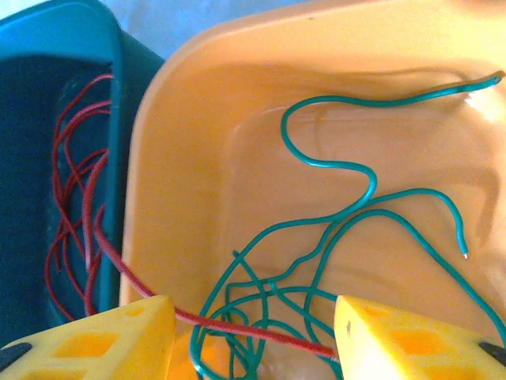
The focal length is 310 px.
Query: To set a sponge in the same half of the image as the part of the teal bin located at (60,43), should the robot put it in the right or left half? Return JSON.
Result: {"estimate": "left"}
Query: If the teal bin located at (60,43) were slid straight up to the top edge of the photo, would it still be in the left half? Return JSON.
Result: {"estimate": "yes"}
